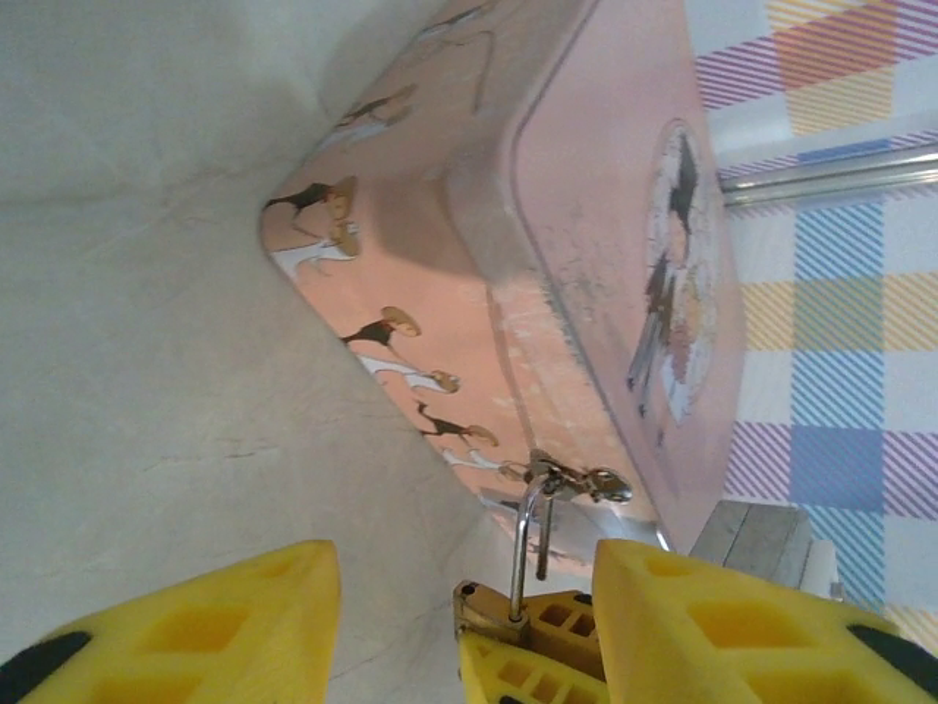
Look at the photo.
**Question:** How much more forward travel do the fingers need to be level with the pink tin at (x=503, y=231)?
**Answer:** 5.8 cm

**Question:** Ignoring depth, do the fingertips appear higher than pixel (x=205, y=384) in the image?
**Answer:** no

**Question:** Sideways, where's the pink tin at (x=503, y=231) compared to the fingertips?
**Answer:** right 0.9 cm

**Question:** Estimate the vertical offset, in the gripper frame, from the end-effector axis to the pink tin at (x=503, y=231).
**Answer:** up 4.1 cm

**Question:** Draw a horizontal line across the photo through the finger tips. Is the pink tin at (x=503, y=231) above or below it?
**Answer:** above

